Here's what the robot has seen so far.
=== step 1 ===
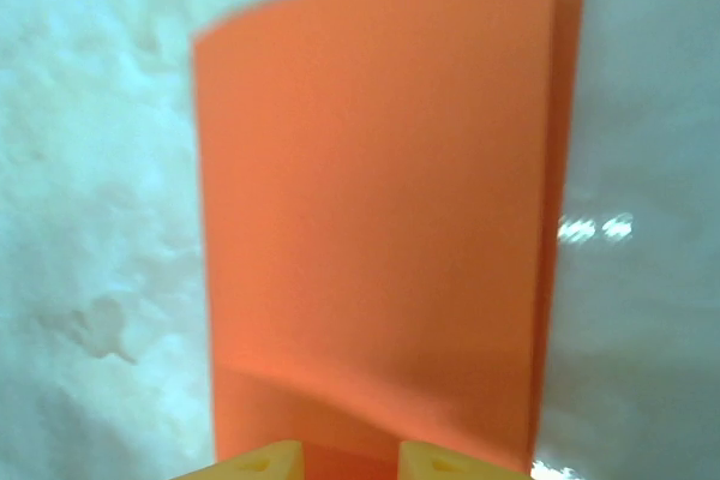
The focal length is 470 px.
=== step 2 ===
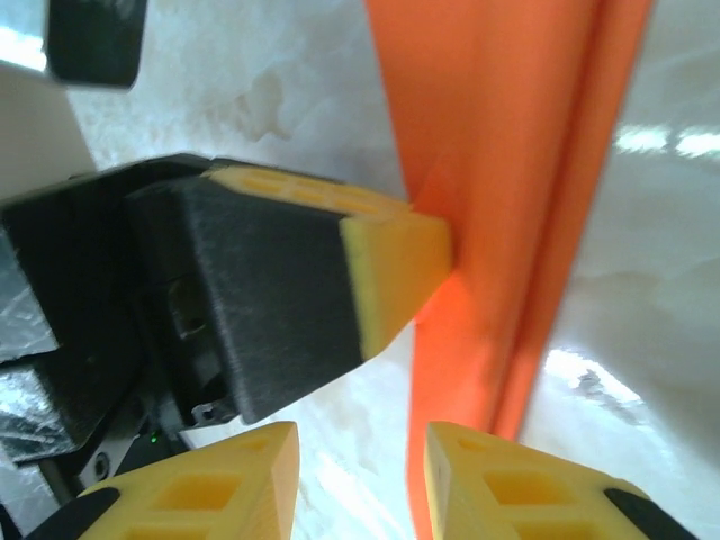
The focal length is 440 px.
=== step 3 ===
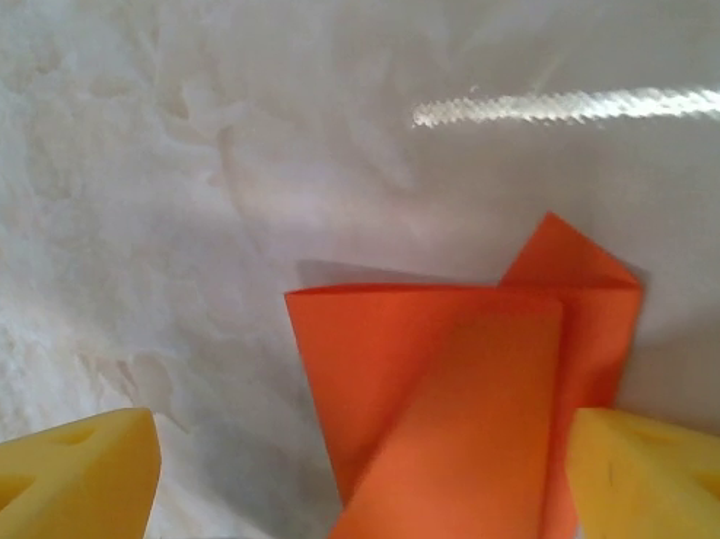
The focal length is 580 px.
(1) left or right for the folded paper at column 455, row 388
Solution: Right.
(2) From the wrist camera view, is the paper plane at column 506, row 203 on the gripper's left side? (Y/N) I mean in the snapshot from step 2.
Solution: N.
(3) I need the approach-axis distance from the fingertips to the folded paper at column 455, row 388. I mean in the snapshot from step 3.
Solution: 0.010 meters.
